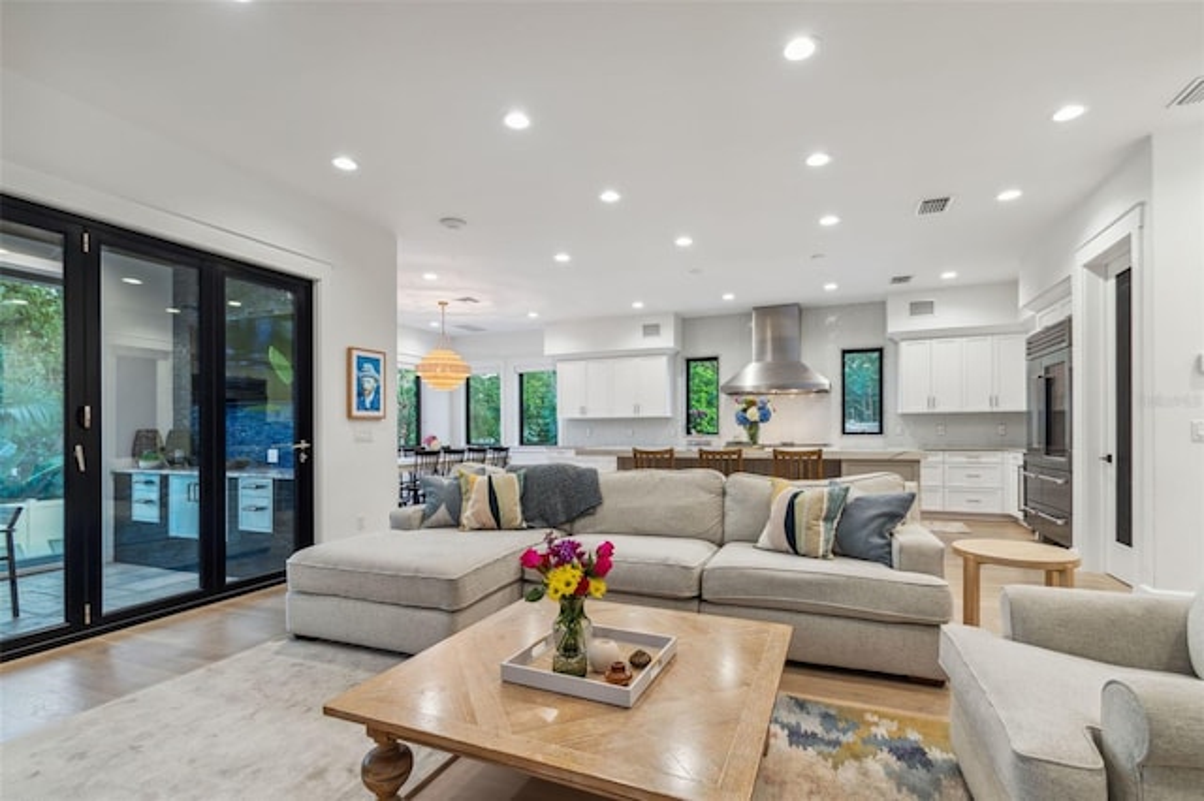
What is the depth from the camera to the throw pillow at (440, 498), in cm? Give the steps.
Edges: (440, 475), (440, 525)
Actual size parallel to the image plane ~ 32.4 cm
Apparent size = 525 - 475 = 50 px
Focal length ~ 570 px
Depth = focal length * actual size / apparent size = 570 * 32.4 / 50 = 369.4 cm
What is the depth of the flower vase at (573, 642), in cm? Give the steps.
Edges: (573, 597), (570, 675)
Actual size parallel to the image plane ~ 23.5 cm
Apparent size = sqrt((573 - 570)**2 + (675 - 597)**2) = 78 px
Depth = focal length * actual size / apparent size = 570 * 23.5 / 78 = 171.7 cm
